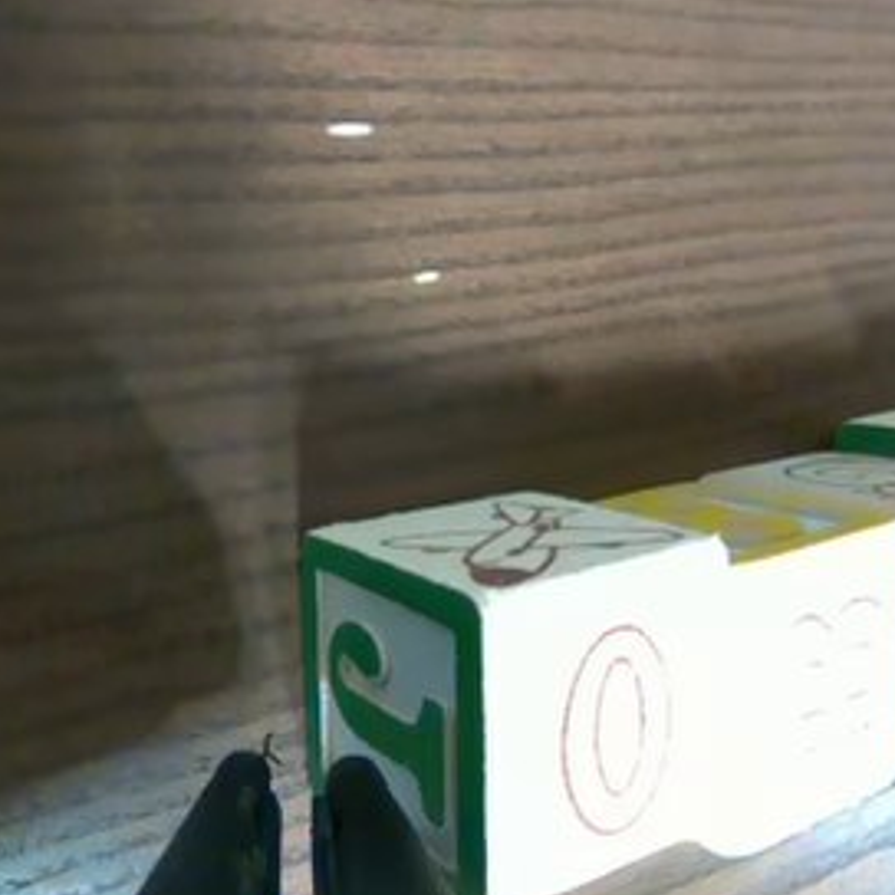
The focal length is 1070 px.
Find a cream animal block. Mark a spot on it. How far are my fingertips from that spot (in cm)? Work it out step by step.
Where the fingertips would meet: at (286, 812), depth ≈ 9.5 cm
Cream animal block: at (511, 659), depth ≈ 8.7 cm
Forward = object depth - fingertip depth = 8.7 - 9.5 = -0.8 cm
Right of the fingertips ≈ 1.8 cm
Down from the fingertips ≈ -1.5 cm
Straight-line distance = √(forward² + right² + down²) = √((-0.8)² + 1.8² + (-1.5)²) = 2.5 cm
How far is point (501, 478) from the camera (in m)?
0.125
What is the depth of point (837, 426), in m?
0.157
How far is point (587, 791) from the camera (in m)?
0.093
